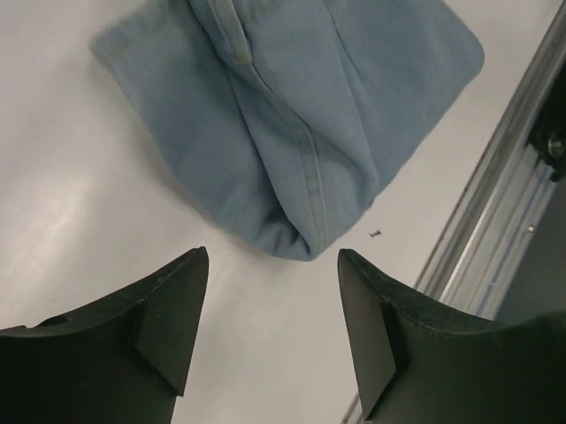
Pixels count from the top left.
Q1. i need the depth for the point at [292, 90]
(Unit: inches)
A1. 7.7

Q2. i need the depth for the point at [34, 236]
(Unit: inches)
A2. 7.8

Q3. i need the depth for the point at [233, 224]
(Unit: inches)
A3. 9.2

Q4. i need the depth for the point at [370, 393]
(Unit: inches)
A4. 3.9

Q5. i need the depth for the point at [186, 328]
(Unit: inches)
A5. 4.8

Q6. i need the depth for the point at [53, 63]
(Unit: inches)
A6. 7.7

